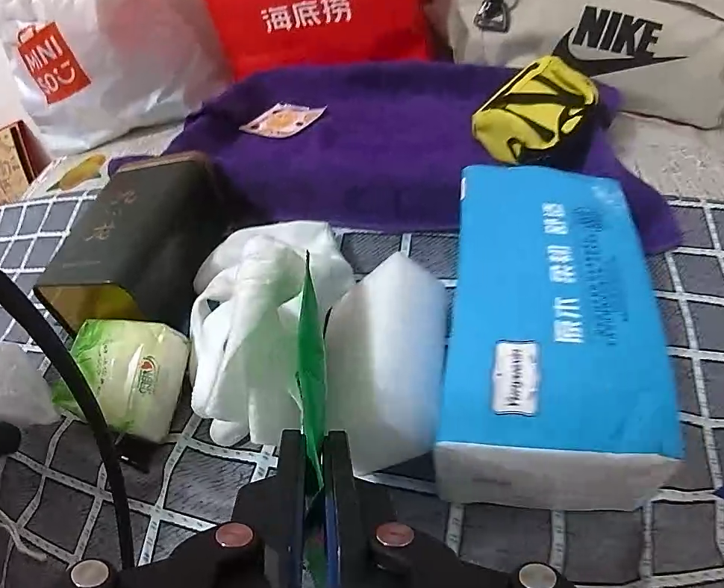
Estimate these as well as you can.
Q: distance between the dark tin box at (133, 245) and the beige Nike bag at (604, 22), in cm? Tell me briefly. 42.4 centimetres
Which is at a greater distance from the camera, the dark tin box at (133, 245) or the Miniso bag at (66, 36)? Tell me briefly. The more distant is the Miniso bag.
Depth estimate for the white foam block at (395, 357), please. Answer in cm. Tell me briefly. Roughly 16.3 centimetres from the viewpoint.
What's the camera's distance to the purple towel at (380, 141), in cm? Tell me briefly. Estimated at 36.2 centimetres.
